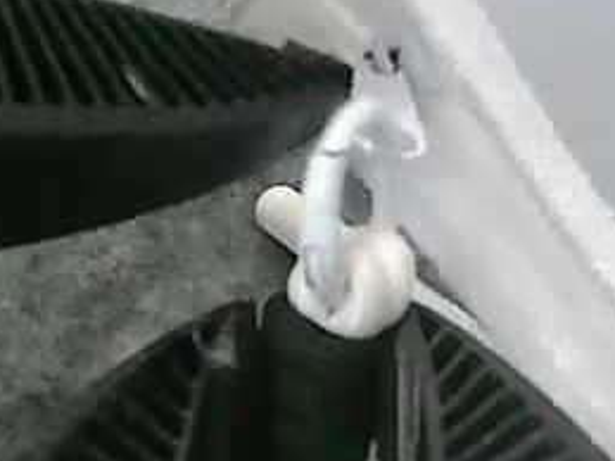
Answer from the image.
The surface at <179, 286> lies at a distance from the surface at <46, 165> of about 13.4 cm.
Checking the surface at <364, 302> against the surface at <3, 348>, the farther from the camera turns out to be the surface at <3, 348>.
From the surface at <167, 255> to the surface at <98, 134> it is 13.4 cm.
